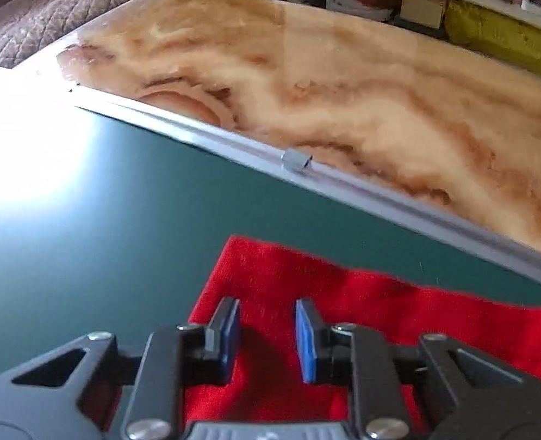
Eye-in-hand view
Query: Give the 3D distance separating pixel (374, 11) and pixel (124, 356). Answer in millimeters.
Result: 1679 mm
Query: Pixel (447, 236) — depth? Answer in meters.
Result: 0.199 m
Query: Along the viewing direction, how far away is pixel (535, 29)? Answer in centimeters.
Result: 115.3 cm
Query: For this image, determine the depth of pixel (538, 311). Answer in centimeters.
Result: 13.7 cm
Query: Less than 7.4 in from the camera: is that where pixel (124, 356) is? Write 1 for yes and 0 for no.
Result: 1
